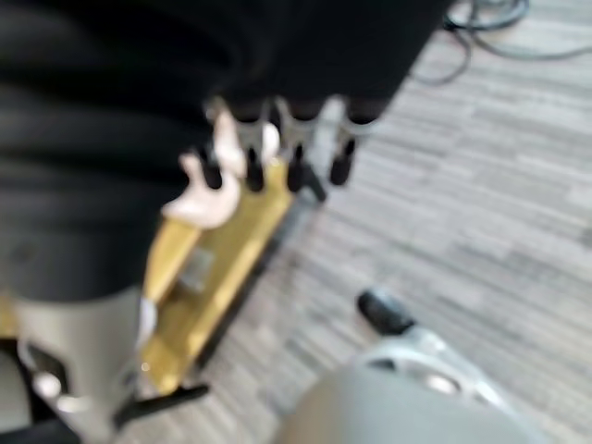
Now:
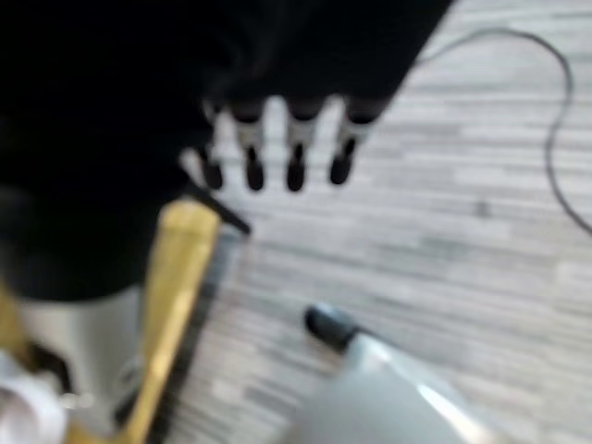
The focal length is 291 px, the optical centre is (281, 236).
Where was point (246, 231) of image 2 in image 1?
[321, 198]
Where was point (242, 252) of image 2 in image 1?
[312, 217]
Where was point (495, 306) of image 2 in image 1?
[569, 340]
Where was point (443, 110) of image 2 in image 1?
[578, 116]
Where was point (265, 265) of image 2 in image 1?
[331, 235]
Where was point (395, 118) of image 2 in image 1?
[518, 112]
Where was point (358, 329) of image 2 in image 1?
[414, 323]
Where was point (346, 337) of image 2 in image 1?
[400, 327]
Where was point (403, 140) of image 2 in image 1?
[521, 139]
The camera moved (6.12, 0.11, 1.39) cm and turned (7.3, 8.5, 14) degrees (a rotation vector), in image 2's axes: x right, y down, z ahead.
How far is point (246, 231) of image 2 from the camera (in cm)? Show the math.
In image 1: (321, 198)
Lens distortion: small
With the camera's turn undone = (321, 198) rotated by (-7.3, -8.5, -14) degrees = (272, 232)
Parallax in x = 272 - 246 = 26 px
Pixels from centre = 272 - 281 = -9 px
Depth = (focal length * move right - pixels from centre * move ahead) / parallax = (291 * 6.12 - (-9) * 1.39) / 26 = (1780.92 - (-12.51)) / 26 = 1793.43 / 26 = 69.0 cm
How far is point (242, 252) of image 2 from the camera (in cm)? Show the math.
In image 1: (312, 217)
Lens distortion: small
With the camera's turn undone = (312, 217) rotated by (-7.3, -8.5, -14) degrees = (268, 252)
Parallax in x = 268 - 242 = 26 px
Pixels from centre = 268 - 281 = -13 px
Depth = (focal length * move right - pixels from centre * move ahead) / parallax = (291 * 6.12 - (-13) * 1.39) / 26 = (1780.92 - (-18.07)) / 26 = 1798.99 / 26 = 69.2 cm
